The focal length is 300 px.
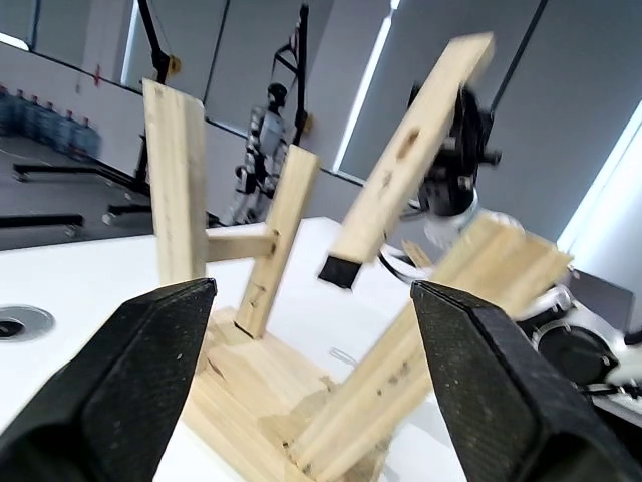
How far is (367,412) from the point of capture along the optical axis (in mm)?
196

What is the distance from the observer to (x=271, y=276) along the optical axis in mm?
338

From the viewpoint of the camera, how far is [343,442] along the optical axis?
0.209 meters

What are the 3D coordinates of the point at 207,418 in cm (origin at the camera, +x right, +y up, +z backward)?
(-9.1, -12.4, -24.4)

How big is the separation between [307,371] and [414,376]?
189 millimetres

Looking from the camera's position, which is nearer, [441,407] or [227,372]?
[441,407]

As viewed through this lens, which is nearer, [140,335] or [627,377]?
[140,335]

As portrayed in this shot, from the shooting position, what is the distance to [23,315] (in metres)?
0.292

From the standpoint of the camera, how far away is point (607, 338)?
29.4 centimetres

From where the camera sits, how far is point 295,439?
0.247 metres

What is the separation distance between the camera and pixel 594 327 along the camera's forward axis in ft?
0.987

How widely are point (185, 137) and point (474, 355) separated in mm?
201

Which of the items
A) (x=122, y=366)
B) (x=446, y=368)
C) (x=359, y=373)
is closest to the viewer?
(x=122, y=366)

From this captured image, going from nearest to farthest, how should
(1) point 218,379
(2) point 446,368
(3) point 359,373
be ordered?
1. (2) point 446,368
2. (3) point 359,373
3. (1) point 218,379

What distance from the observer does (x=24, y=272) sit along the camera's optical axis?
344 millimetres

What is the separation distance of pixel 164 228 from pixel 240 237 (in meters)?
0.076

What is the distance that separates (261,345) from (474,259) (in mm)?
264

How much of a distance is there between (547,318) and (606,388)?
8.0 cm

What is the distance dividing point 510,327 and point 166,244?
23.2 cm

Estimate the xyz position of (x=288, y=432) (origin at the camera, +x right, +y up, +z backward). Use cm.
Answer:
(-2.8, -14.3, -25.8)

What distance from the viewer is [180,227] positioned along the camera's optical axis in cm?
22.0

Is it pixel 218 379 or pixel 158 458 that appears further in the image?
pixel 218 379

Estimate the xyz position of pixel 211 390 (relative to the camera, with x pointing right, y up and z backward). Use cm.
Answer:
(-9.6, -11.1, -26.8)
